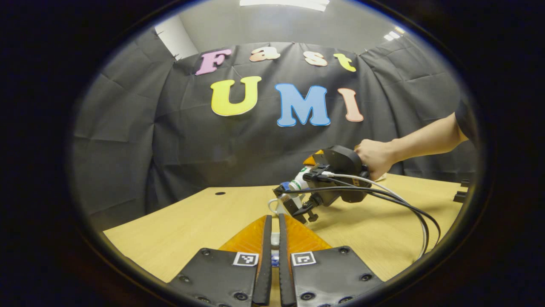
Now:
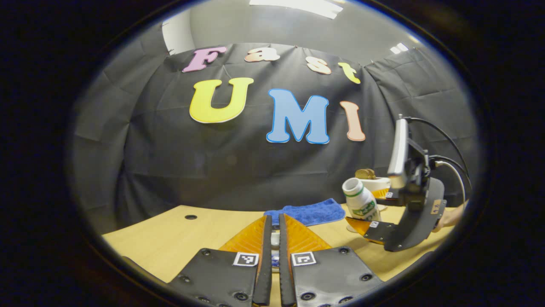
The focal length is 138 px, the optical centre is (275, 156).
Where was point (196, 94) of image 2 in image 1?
[214, 93]
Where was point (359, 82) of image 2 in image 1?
[355, 70]
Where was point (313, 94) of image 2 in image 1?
[313, 85]
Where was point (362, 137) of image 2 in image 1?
[361, 118]
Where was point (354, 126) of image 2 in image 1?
[352, 109]
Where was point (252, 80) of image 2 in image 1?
[260, 78]
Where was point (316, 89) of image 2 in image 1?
[315, 80]
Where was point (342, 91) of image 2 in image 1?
[339, 80]
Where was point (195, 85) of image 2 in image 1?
[211, 86]
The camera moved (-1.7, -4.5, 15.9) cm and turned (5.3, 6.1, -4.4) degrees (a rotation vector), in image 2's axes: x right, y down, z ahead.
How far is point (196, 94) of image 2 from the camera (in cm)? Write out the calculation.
Same point in image 1: (214, 93)
Lens distortion: too large to triangulate
Estimated depth ≈ 57.4 cm
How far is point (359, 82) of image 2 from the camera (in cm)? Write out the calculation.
Same point in image 1: (355, 70)
Lens distortion: too large to triangulate
Estimated depth ≈ 79.5 cm
